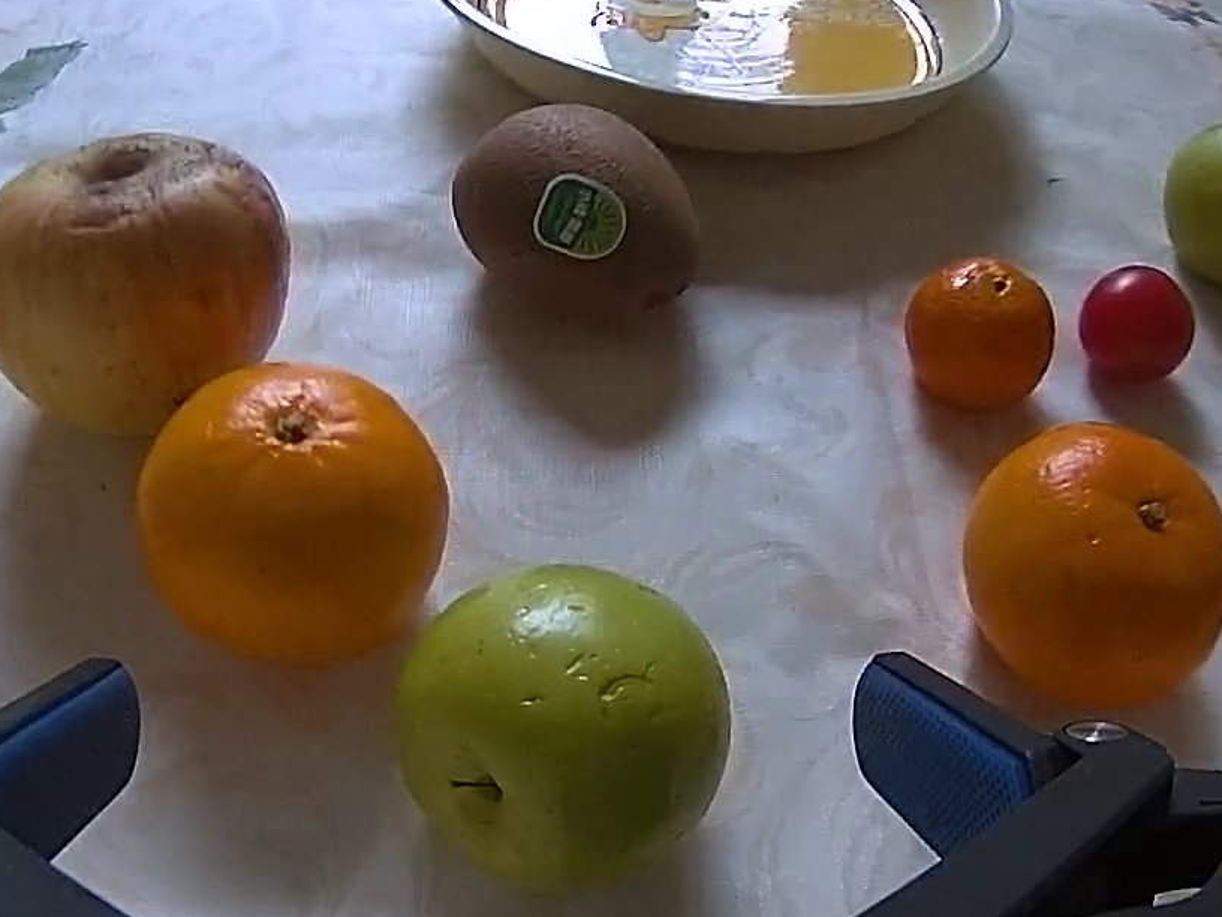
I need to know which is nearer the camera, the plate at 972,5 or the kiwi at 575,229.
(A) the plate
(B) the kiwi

(B)

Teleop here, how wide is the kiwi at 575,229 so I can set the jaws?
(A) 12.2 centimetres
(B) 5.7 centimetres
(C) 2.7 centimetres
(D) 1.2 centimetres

(B)

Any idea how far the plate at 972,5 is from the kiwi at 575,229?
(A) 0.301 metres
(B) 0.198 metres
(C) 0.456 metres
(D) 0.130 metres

(B)

